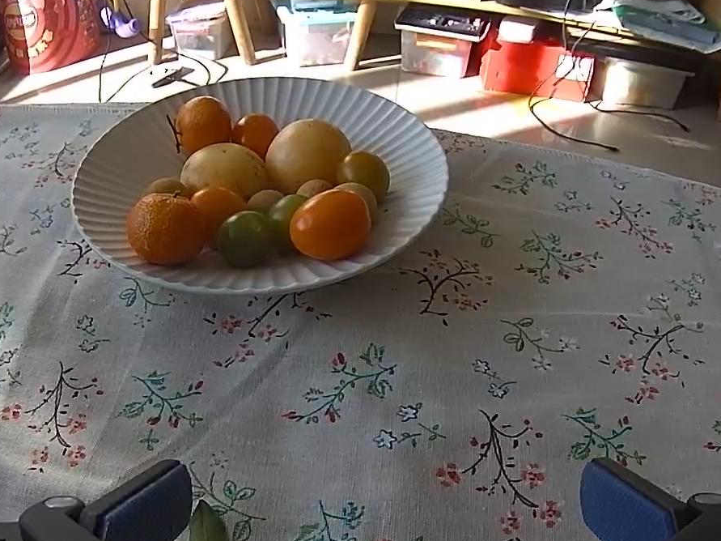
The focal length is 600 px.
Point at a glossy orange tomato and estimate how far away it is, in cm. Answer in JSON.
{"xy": [330, 228], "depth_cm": 26.6}
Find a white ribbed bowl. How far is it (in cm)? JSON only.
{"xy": [137, 152], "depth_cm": 33.5}
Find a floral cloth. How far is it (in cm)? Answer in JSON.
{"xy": [388, 437], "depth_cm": 24.7}
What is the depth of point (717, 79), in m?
1.198
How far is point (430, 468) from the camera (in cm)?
23.8
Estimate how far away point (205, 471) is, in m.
0.234
